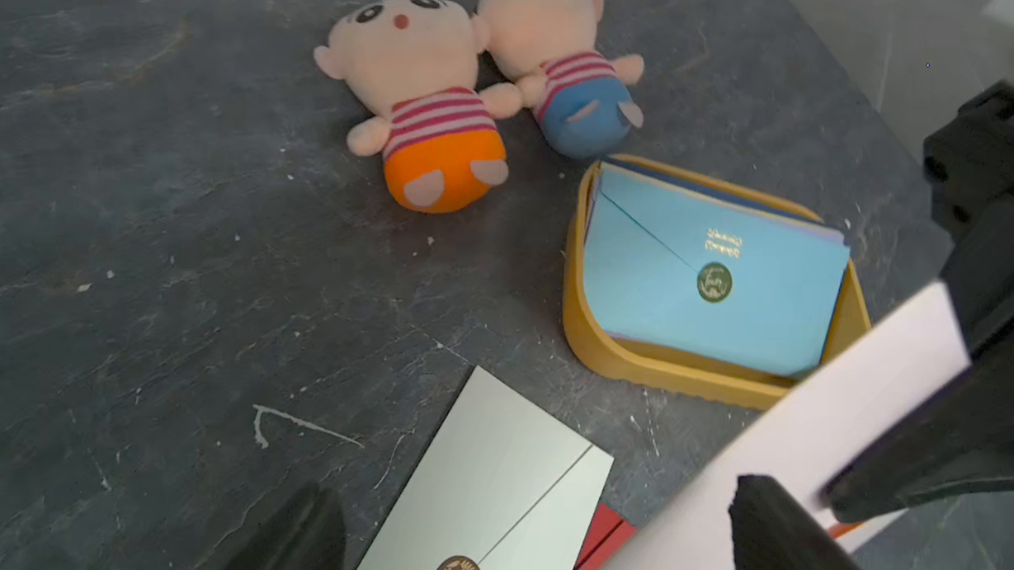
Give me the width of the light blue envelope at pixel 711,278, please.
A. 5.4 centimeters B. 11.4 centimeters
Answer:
B. 11.4 centimeters
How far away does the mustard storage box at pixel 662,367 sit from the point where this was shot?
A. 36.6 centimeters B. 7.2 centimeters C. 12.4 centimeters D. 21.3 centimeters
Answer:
A. 36.6 centimeters
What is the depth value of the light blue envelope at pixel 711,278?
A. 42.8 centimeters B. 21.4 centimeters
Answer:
A. 42.8 centimeters
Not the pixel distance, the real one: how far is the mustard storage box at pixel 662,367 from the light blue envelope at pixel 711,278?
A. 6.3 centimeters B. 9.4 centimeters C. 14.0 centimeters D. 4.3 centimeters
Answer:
B. 9.4 centimeters
